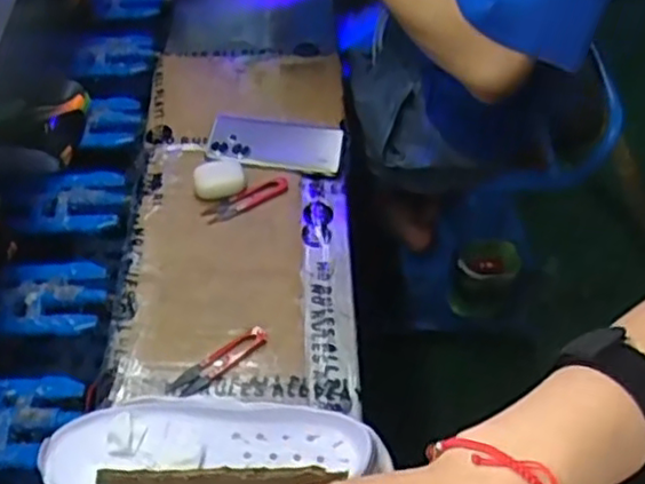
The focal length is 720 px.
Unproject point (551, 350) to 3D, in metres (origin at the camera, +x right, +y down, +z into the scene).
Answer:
(0.462, 0.220, 1.517)

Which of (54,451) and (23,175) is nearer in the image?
(54,451)

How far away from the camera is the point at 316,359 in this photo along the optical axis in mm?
688

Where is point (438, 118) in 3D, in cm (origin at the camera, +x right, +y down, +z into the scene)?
(16.4, -17.6, 104.7)

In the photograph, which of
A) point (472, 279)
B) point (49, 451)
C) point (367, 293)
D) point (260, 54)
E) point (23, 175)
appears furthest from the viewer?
point (367, 293)

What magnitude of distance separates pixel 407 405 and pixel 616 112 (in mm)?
746

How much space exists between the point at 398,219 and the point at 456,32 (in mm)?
575

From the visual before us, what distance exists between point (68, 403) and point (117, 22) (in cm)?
63.3

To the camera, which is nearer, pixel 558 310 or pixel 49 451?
pixel 49 451

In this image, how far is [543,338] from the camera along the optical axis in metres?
1.500

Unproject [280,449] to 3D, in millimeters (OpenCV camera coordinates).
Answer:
(-34, 164, 575)

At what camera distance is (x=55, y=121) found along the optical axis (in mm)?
861

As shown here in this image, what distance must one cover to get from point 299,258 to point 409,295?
0.687 meters

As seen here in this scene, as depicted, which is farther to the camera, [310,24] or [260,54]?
[310,24]

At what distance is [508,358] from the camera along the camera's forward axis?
1.515 meters

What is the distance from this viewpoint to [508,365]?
1.524 meters

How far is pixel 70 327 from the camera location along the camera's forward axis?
733mm

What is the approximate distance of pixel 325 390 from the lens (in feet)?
2.195

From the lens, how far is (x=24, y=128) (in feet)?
2.737

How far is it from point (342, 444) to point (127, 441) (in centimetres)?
16.9

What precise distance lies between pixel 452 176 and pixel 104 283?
20.60 inches

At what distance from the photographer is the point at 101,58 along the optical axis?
102.2cm

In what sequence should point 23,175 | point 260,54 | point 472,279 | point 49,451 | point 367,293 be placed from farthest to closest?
1. point 367,293
2. point 472,279
3. point 260,54
4. point 23,175
5. point 49,451
